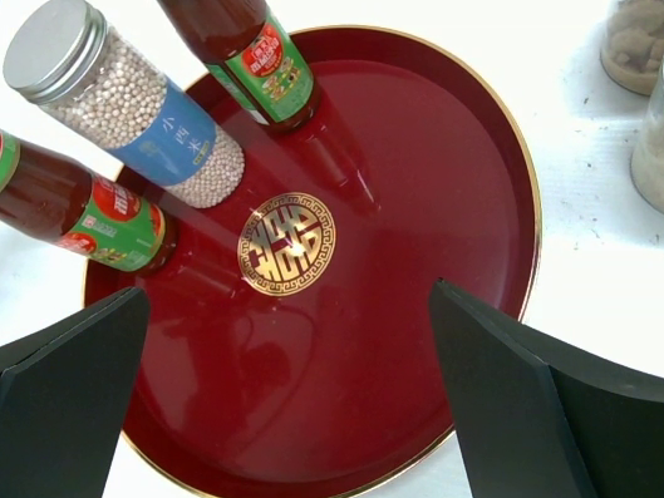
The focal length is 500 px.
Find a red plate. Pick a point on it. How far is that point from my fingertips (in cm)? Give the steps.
Where the fingertips would meet: pixel (286, 296), depth ≈ 14.9 cm
Red plate: pixel (291, 400), depth ≈ 28.1 cm
Ahead = object depth − fingertip depth = 28.1 − 14.9 = 13.2 cm
Right of the fingertips ≈ -0.2 cm
Down from the fingertips ≈ 7.7 cm
Total distance = √(ahead² + right² + down²) = √(13.2² + (-0.2)² + 7.7²) = 15.3 cm
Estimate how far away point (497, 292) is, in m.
0.250
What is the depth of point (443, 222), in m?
0.278
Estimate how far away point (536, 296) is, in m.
0.249
